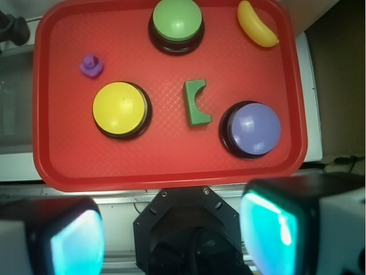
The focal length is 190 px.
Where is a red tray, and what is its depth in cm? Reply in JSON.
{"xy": [172, 178], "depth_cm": 26.9}
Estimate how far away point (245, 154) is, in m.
0.261
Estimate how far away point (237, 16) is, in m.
0.295
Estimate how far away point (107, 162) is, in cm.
27.8
